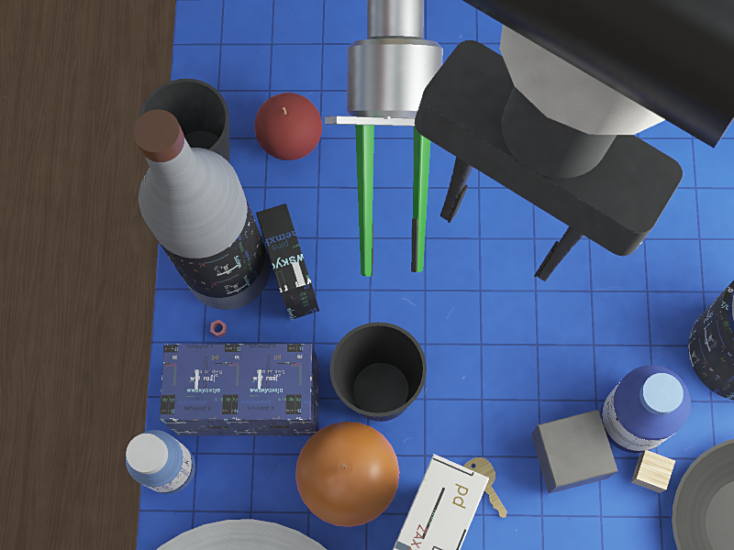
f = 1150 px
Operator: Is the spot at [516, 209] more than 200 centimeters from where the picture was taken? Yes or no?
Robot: No.
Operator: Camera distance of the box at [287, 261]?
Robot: About 93 centimeters.
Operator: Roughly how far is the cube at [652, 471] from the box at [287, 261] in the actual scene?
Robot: About 34 centimeters.
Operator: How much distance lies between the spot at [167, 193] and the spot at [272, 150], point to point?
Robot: About 23 centimeters.
